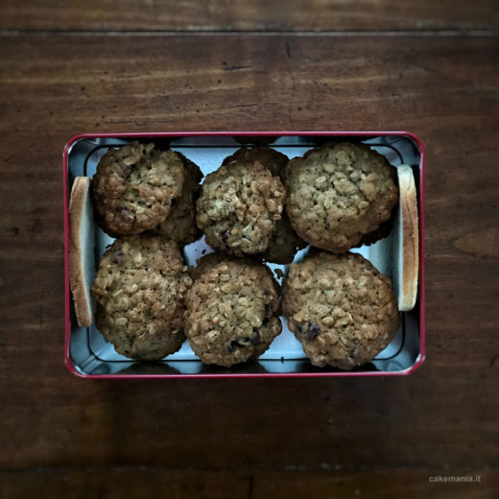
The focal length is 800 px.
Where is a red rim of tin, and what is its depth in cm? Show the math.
Position in the image: (244, 375)
Edge pixels: (65, 257), (422, 272)
Span in pixels = sqrt((422 - 65)**2 + (272 - 257)**2) = 357 px
Physical span ~ 21.4 cm
Depth = focal length * physical span / span in pixels = 800 * 21.4 / 357 = 48.0 cm
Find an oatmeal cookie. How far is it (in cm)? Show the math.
Position in the image: (142, 297)
Edge pixels: (140, 234), (144, 359)
Span in pixels = sqrt((144 - 140)**2 + (359 - 234)**2) = 125 px
Physical span ~ 7.8 cm
Depth = focal length * physical span / span in pixels = 800 * 7.8 / 125 = 49.9 cm
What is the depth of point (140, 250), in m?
0.502
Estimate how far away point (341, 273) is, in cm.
50.3
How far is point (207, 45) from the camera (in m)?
0.564
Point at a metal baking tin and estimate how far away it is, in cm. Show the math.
Position in the image: (285, 344)
Edge pixels: (66, 273), (423, 247)
Span in pixels = sqrt((423 - 66)**2 + (273 - 247)**2) = 358 px
Physical span ~ 22.7 cm
Depth = focal length * physical span / span in pixels = 800 * 22.7 / 358 = 50.7 cm
